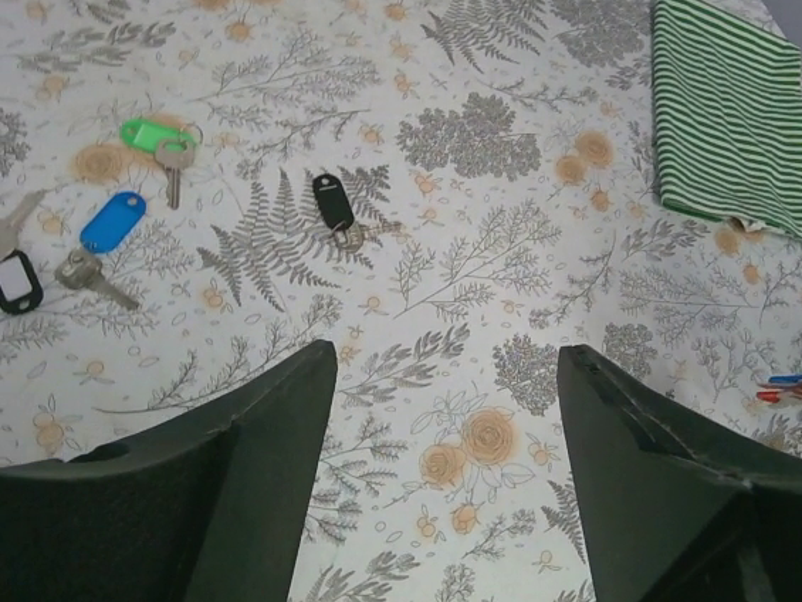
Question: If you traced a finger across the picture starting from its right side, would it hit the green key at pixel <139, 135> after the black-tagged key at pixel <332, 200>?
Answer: yes

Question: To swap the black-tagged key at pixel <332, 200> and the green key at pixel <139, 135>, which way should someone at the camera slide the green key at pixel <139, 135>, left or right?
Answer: right

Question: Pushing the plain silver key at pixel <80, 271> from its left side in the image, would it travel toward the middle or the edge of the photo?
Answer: the middle

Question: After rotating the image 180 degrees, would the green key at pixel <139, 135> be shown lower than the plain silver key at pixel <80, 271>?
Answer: yes

